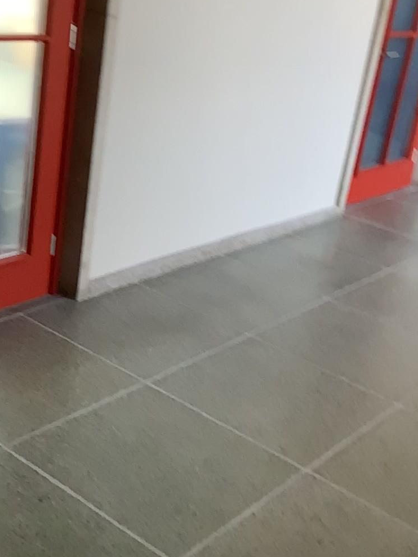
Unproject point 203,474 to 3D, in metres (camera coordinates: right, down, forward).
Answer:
(-0.02, 0.60, 2.80)

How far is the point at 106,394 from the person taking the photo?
314 cm

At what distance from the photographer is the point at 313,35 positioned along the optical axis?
4728 mm

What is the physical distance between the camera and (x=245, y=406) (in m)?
3.22

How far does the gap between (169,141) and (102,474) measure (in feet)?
6.01

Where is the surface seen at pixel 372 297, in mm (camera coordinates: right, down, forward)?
(789, 88, 4393)

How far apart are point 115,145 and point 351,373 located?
136 cm

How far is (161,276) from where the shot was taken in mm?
4251

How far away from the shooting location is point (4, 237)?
3.50 meters

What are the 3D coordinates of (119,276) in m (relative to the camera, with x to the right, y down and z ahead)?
(-0.41, -0.01, 4.08)

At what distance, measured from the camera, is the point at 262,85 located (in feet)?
14.8

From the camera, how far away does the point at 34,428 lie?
287 cm

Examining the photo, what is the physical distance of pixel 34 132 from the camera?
348 centimetres

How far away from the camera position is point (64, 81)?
3.47 meters
